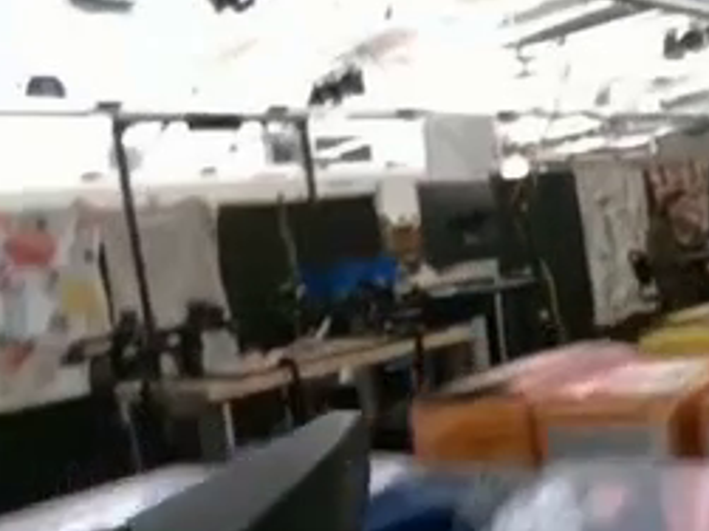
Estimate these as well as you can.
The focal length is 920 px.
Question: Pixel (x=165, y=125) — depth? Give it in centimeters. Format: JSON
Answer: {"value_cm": 455.4}

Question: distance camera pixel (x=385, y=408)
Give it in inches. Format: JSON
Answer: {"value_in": 167.8}

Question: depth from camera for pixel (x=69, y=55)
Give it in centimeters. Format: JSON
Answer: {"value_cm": 452.6}

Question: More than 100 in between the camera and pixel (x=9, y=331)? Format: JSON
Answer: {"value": true}

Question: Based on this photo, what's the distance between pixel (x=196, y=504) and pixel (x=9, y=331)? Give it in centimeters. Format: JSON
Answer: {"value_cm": 463.3}

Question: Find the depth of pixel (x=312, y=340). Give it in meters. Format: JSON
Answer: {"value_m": 4.121}

